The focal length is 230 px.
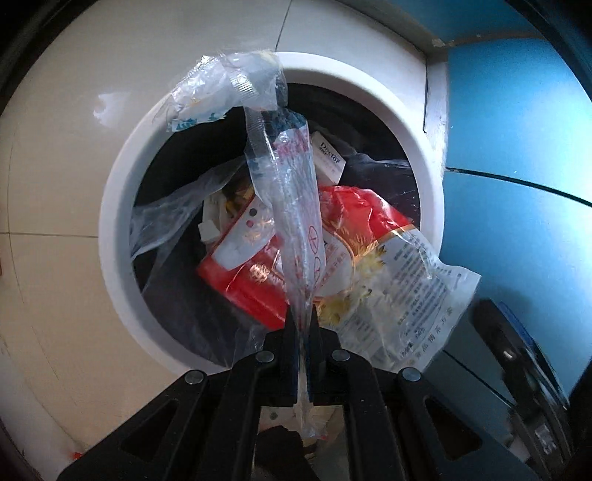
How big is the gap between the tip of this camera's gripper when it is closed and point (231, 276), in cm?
7.8

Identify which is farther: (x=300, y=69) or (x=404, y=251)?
(x=404, y=251)

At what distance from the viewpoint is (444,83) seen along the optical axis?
0.330 m

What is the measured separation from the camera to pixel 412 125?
0.125 meters

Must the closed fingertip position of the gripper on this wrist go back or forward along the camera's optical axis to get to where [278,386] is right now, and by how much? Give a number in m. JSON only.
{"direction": "back", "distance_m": 0.064}

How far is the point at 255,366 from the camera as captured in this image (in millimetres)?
69

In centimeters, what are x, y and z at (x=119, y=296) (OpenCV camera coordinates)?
(-10.3, 2.6, 9.8)

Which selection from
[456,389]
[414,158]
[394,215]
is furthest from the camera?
[456,389]

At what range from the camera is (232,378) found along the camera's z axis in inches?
2.45

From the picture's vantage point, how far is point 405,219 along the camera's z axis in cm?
17.5

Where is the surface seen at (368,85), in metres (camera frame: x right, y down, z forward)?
(0.044, -0.105, 0.110)

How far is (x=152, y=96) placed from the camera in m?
0.246

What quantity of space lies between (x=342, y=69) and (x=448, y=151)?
1.267ft

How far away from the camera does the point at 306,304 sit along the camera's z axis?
107 millimetres

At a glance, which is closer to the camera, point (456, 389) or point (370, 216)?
point (370, 216)

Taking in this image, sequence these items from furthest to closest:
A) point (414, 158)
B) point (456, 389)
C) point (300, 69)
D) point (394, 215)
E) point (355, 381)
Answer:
point (456, 389) > point (394, 215) > point (414, 158) > point (300, 69) > point (355, 381)

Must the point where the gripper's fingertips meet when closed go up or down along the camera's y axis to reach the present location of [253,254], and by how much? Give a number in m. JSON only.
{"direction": "up", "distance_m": 0.032}

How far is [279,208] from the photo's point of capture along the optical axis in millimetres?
104

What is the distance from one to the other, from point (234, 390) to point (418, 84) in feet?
2.149

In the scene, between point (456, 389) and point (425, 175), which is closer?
point (425, 175)

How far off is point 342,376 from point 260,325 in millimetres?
135

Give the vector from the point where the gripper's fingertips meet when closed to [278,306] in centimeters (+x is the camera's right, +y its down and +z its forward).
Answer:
(-1.6, 1.2, 5.3)

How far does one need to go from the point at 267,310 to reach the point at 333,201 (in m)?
0.108

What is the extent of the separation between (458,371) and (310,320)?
0.391 meters

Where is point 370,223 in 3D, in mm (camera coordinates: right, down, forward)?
(60, -23, 180)

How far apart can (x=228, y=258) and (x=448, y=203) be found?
1.329 ft

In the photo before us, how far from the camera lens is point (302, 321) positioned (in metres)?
0.103
